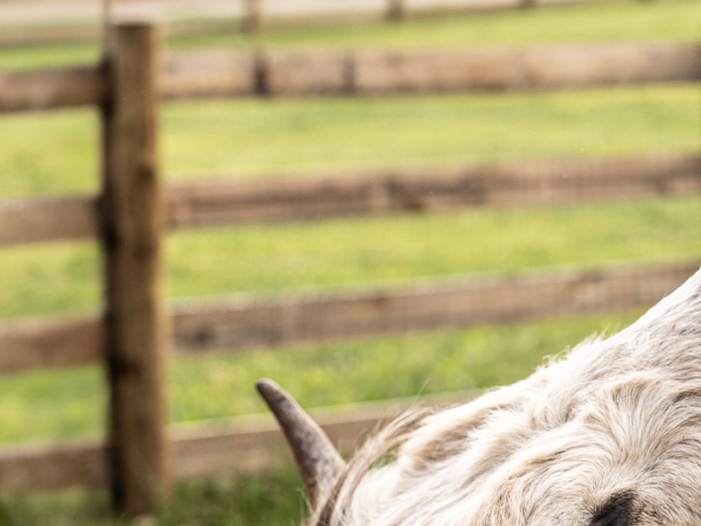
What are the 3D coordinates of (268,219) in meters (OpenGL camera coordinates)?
(-0.25, 0.13, -5.09)

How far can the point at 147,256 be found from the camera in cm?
492

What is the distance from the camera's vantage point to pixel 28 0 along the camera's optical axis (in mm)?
20345

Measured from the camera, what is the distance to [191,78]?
16.6ft

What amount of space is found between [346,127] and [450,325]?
719cm

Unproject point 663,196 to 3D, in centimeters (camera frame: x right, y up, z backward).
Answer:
(101, 21, -544)

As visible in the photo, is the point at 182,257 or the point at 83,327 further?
the point at 182,257

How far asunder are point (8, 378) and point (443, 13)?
15.1 meters

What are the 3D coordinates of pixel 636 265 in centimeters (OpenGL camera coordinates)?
(92, -1, -542)

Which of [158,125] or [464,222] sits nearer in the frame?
[158,125]

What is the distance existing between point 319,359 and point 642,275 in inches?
66.6

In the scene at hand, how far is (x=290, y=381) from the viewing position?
20.5 ft

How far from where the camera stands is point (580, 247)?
8288 millimetres

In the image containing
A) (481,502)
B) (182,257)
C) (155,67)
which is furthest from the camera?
(182,257)

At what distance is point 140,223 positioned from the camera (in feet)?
16.1

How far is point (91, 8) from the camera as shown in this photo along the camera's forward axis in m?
21.0

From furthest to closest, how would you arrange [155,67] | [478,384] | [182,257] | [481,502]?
[182,257] → [478,384] → [155,67] → [481,502]

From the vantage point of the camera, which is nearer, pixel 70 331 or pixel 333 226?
pixel 70 331

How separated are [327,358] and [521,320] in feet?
4.91

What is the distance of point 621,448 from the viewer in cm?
162

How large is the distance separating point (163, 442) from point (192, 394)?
4.57ft

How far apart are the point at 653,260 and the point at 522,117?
5.17m

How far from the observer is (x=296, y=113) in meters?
13.2
